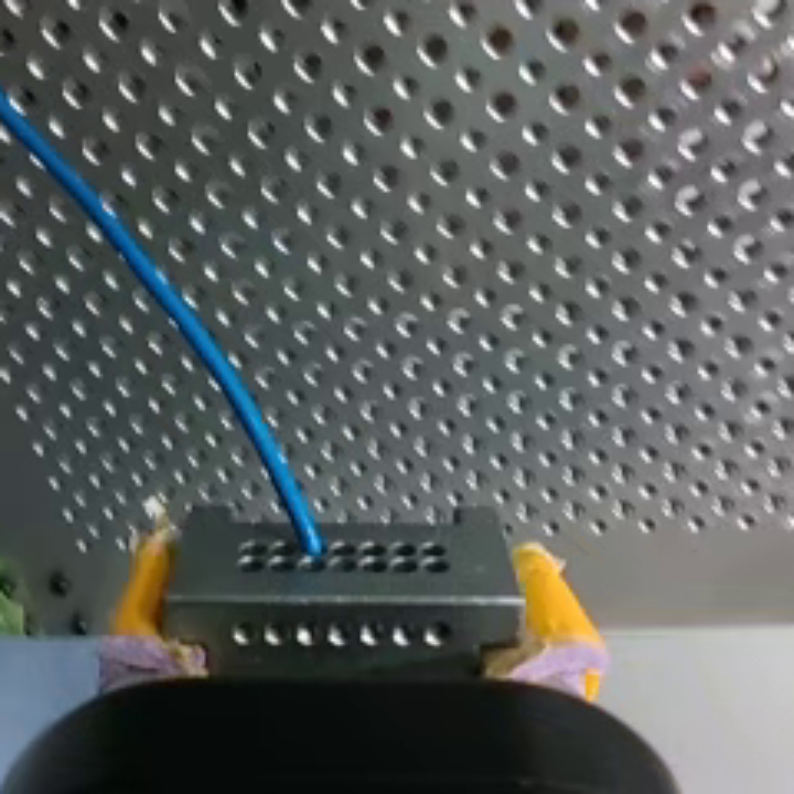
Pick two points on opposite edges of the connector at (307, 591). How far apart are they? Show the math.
Real span ≈ 4.2 cm
Edge pixels: (167, 589), (517, 594)
Apparent span = √((517 - 167)² + (594 - 589)²) = 350 px
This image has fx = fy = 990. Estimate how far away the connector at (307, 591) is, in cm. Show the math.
Depth = focal length · real span / apparent span = 990 · 4.2 / 350 = 11.9 cm
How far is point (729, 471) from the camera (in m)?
0.411
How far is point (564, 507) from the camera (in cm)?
43.2
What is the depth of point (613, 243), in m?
0.350
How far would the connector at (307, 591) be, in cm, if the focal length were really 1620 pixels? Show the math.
Depth = focal length · real span / apparent span = 1620 · 4.2 / 350 = 19.4 cm
